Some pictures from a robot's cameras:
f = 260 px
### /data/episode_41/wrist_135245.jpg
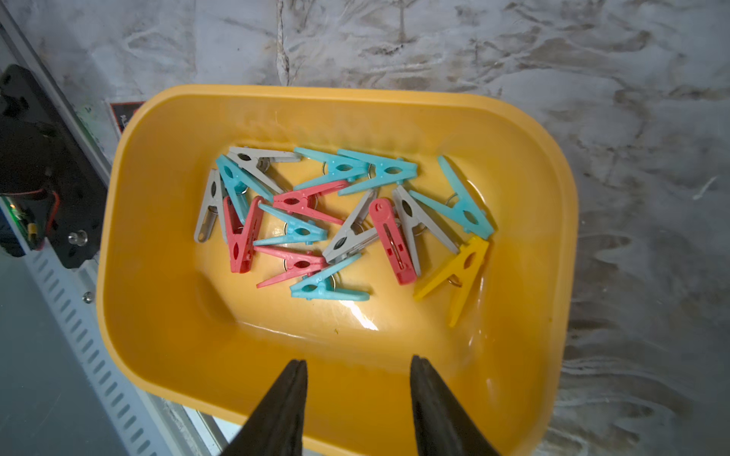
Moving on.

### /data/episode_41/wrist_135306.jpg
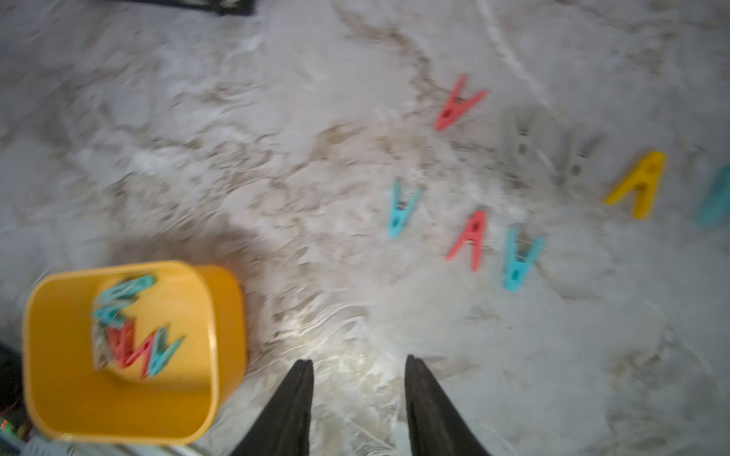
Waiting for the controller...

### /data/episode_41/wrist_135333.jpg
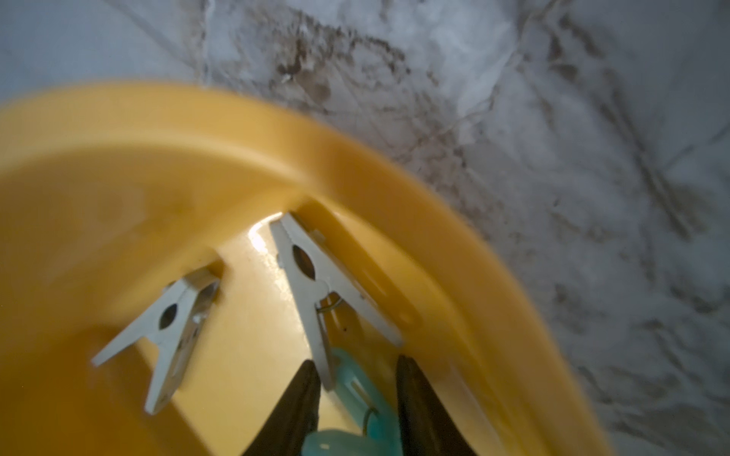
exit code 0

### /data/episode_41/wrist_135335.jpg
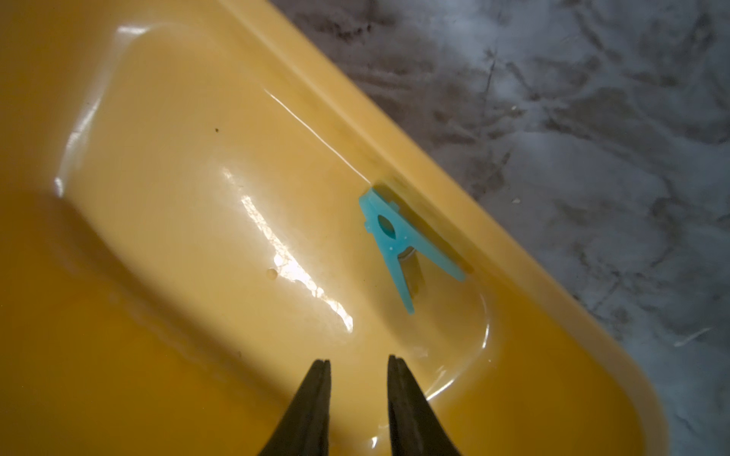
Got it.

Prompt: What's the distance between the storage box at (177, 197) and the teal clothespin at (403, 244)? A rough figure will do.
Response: 4 inches

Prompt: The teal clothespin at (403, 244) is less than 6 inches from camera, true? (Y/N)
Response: Y

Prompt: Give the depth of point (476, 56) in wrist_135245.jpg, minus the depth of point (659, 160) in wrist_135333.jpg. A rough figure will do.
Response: 4 inches

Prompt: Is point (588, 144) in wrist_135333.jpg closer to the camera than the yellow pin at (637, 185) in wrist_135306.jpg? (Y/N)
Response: Y

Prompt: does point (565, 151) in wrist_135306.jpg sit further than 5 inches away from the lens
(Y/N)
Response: Y

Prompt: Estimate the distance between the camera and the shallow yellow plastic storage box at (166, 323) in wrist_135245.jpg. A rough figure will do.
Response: 7 inches

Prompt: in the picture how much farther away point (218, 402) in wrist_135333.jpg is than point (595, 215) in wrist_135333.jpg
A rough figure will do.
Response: 1 inch

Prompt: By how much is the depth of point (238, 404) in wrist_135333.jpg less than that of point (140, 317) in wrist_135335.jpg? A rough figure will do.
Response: 1 inch

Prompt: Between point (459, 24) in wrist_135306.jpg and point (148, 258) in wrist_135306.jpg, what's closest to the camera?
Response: Point (459, 24) in wrist_135306.jpg

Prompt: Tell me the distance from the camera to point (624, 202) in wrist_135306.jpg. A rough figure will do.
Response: 9 inches

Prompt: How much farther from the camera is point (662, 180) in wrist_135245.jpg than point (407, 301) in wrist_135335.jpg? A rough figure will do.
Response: 1 inch

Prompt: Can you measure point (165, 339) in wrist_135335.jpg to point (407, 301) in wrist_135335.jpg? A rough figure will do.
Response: 5 inches

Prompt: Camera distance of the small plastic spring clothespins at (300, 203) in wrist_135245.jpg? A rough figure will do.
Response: 7 inches

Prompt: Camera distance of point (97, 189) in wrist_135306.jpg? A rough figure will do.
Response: 14 inches

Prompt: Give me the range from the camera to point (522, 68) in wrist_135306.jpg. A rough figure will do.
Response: 10 inches

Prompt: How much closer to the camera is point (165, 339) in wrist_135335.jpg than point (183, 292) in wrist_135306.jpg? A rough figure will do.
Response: 7 inches

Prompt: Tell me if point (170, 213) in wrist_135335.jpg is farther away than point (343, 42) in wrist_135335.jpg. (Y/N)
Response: Y

